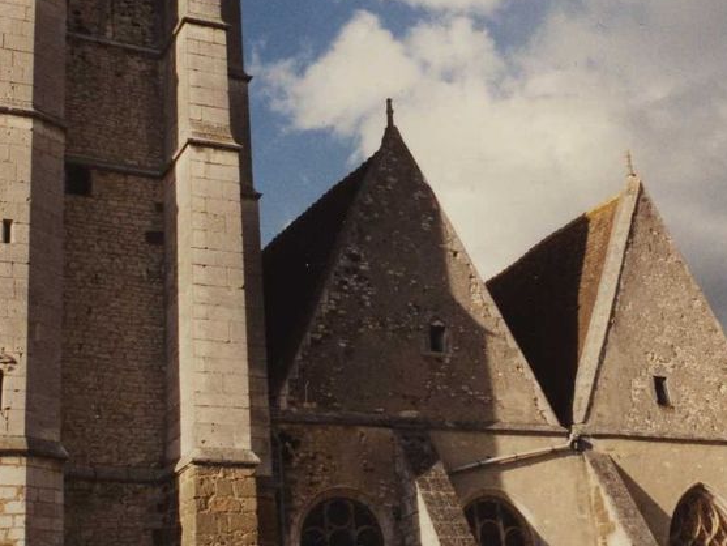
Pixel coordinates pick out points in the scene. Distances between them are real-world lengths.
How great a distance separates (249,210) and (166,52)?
98.4 inches

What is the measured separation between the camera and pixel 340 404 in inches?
633

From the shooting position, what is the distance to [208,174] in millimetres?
15034

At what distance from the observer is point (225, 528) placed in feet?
43.4

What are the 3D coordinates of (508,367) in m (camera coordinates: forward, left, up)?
(17.65, -2.12, -1.38)

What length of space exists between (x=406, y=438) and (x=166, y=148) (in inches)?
198

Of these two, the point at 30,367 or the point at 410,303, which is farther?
the point at 410,303

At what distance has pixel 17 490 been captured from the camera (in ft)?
40.8

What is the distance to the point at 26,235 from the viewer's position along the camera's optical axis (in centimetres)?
1366

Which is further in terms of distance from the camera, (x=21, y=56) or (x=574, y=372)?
(x=574, y=372)

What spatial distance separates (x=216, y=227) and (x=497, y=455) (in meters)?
5.21

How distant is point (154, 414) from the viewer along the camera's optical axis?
1452cm

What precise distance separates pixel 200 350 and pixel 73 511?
228cm

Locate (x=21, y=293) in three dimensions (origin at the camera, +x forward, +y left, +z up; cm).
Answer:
(1336, 381, -23)

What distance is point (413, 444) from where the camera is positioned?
1612 centimetres

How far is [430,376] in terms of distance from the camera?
17031 millimetres

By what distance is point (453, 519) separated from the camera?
1512 cm

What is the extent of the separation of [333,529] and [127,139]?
5784mm

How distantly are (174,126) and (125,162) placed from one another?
0.80 m

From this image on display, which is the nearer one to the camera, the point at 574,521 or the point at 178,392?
the point at 178,392

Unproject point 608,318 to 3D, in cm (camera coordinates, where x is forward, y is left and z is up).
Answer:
(1848, -375, -69)
